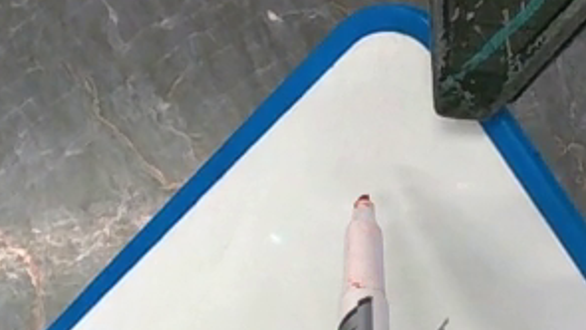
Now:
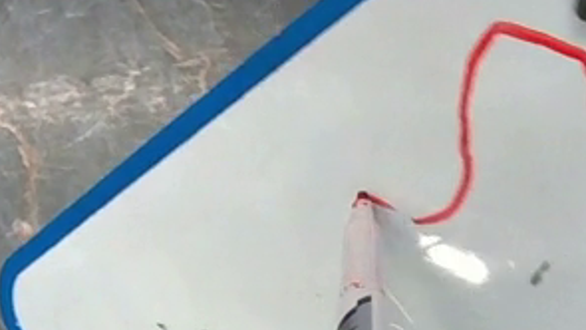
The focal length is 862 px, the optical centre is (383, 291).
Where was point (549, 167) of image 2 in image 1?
[438, 239]
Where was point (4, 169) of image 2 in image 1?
[15, 289]
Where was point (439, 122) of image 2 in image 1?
[349, 210]
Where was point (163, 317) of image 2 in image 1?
out of view
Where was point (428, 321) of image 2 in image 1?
out of view
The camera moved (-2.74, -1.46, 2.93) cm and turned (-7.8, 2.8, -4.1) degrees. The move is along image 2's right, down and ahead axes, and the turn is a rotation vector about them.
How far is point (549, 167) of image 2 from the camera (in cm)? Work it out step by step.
Match in image 1: (438, 239)
Lens distortion: small
Without the rotation = (438, 239) rotated by (7.8, -2.8, 4.1) degrees = (404, 122)
Shift in x = 404 - 549 = -145 px
Pixels from centre = 404 - 383 = 21 px
Depth = (focal length × move right - pixels from centre × move ahead) / shift = (862 × (-2.74) - 21 × 2.93) / (-145) = (-2361.88 - 61.53) / (-145) = -2423.41 / (-145) = 16.7 cm
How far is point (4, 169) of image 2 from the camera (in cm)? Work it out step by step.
Match in image 1: (15, 289)
Lens distortion: small
Without the rotation = (15, 289) rotated by (7.8, -2.8, 4.1) degrees = (-35, 141)
Shift in x = -35 - 4 = -39 px
Pixels from centre = -35 - 383 = -418 px
Depth = (focal length × move right - pixels from centre × move ahead) / shift = (862 × (-2.74) - (-418) × 2.93) / (-39) = (-2361.88 - (-1224.74)) / (-39) = -1137.14 / (-39) = 29.2 cm
